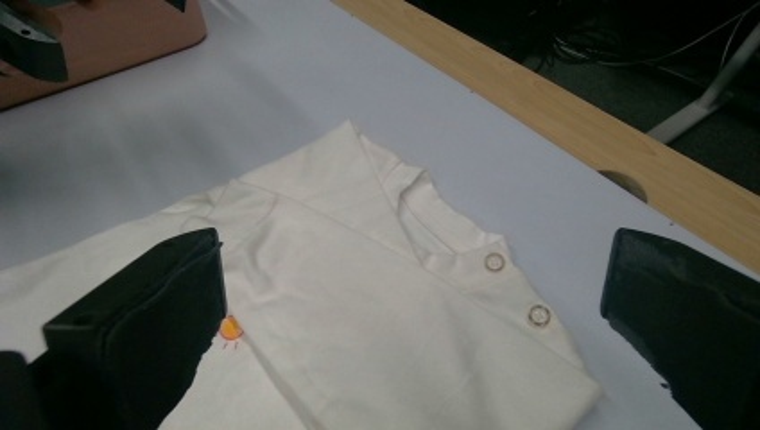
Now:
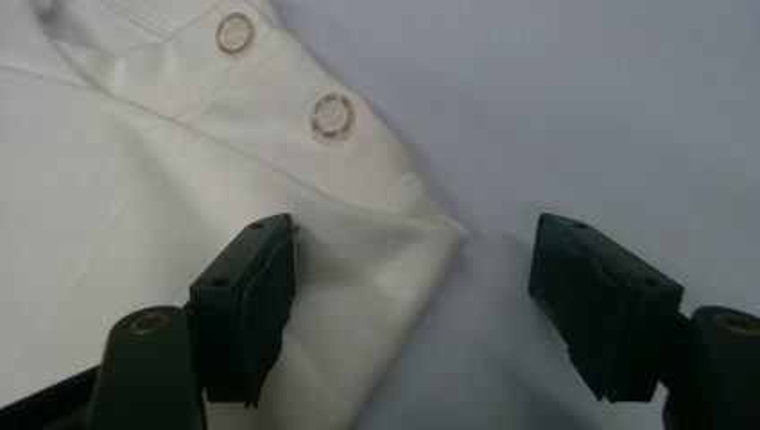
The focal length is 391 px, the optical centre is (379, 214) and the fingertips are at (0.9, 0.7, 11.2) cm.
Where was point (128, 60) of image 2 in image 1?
[438, 257]
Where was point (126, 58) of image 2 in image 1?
[437, 256]
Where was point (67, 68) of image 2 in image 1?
[413, 254]
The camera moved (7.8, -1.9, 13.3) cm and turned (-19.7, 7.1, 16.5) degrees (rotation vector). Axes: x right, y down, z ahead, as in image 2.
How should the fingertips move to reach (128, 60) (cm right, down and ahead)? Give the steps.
Same point in image 1: (438, 257)
Lens distortion: small
Corrected for the turn = (438, 257) rotated by (19.7, -7.1, -16.5) degrees = (380, 111)
Parallax in x = 380 − 128 = 252 px
Pixels from centre = 380 − 379 = 1 px
Depth = (focal length × move right − pixels from centre × move ahead) ÷ parallax = (391 × 7.8 − 1 × 13.3) ÷ 252 = (3049.8 − 13.3) ÷ 252 = 3036.5 ÷ 252 = 12.0 cm
Right of the camera ≈ -7.8 cm
Down from the camera ≈ -4.9 cm
Offset = (right, down, depth) − fingertips = (-7.8, -4.9, 12.0) − (0.9, 0.7, 11.2) = (-8.7, -5.6, 0.8) cm
Between the fingers? no
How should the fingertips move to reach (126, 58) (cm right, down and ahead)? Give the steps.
Same point in image 1: (437, 256)
Lens distortion: small
Corrected for the turn = (437, 256) rotated by (19.7, -7.1, -16.5) degrees = (379, 110)
Parallax in x = 379 − 126 = 253 px
Pixels from centre = 379 − 379 = 0 px
Depth = (focal length × move right − pixels from centre × move ahead) ÷ parallax = (391 × 7.8 − 0 × 13.3) ÷ 253 = (3049.8 − 0) ÷ 253 = 3049.8 ÷ 253 = 12.1 cm
Right of the camera = (x − centre x) × depth ÷ focal length = (126 − 379) × 12.1 ÷ 391 = -7.8 cm
Down from the camera = (y − centre y) × depth ÷ focal length = (58 − 214) × 12.1 ÷ 391 = -4.8 cm
Offset = (right, down, depth) − fingertips = (-7.8, -4.8, 12.1) − (0.9, 0.7, 11.2) = (-8.7, -5.5, 0.9) cm
Between the fingers? no
